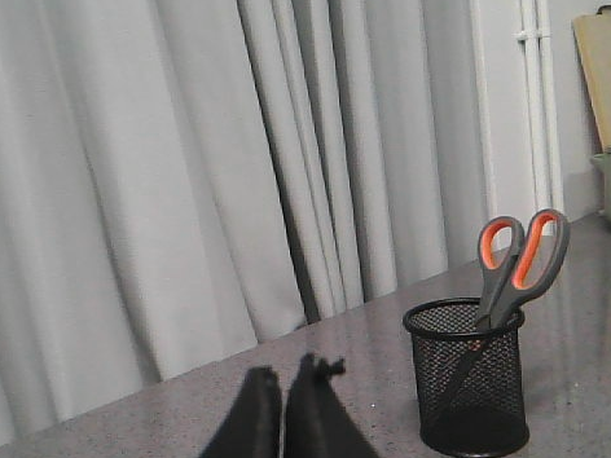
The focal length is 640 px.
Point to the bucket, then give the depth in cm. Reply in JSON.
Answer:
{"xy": [467, 381], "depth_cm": 47.1}

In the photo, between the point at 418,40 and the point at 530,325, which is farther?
the point at 418,40

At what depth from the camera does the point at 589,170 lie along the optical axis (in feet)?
3.79

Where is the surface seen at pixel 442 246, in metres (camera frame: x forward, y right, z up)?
(0.968, 0.205, -0.026)

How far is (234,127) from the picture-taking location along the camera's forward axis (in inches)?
30.06

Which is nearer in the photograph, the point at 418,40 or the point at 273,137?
the point at 273,137

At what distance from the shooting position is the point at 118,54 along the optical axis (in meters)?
0.64

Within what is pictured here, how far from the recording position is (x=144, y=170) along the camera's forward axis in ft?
2.19

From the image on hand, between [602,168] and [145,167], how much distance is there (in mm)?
777

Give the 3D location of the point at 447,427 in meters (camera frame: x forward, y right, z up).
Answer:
(0.485, 0.106, -0.149)

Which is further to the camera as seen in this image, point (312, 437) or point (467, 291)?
point (467, 291)

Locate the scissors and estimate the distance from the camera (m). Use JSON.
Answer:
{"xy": [519, 264], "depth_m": 0.491}

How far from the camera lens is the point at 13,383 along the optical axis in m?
0.61

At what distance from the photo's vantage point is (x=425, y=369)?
1.597 feet

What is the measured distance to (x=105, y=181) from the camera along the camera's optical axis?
2.173 feet

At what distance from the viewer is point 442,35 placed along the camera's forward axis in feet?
3.02

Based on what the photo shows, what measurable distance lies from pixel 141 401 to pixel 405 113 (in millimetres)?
522

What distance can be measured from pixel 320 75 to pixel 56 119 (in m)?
0.32
